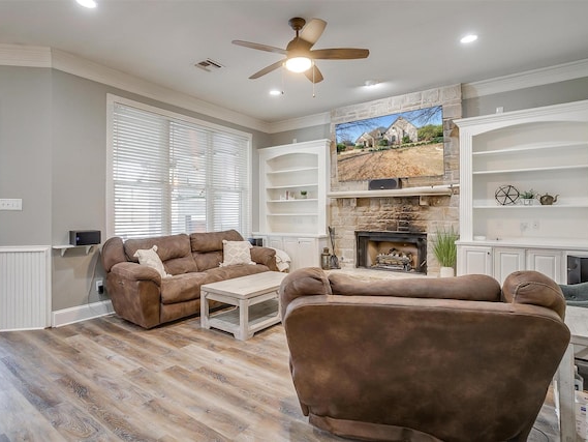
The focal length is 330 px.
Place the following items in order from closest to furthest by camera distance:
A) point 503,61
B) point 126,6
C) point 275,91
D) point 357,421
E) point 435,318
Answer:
point 435,318 → point 357,421 → point 126,6 → point 503,61 → point 275,91

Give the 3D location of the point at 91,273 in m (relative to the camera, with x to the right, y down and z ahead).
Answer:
(-2.45, 0.64, 3.95)

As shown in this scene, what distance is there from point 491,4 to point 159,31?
3044 mm

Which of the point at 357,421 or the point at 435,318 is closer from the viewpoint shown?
the point at 435,318

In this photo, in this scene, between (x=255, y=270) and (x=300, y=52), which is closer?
(x=300, y=52)

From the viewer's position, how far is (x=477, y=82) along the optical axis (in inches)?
181

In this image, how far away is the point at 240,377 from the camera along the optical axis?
8.26 feet

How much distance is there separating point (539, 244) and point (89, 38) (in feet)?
17.8

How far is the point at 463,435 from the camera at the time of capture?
1580 millimetres

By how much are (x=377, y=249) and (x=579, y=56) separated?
3538 mm

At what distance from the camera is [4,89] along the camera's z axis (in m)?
3.48

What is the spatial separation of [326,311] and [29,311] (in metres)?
3.64

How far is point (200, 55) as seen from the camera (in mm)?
3738

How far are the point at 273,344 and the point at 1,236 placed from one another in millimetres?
3109

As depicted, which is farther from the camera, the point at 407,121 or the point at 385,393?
the point at 407,121

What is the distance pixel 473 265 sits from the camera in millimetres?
4275

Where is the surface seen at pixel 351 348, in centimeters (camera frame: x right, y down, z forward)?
(28, 61, 158)

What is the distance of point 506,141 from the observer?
4.47m

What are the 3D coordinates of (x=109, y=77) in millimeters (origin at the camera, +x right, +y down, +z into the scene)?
(-2310, -1793, 4085)

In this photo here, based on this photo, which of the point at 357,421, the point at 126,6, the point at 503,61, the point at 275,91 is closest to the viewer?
the point at 357,421

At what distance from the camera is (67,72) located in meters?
3.71

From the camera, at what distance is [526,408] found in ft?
4.86

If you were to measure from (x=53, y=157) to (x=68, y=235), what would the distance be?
0.88 metres
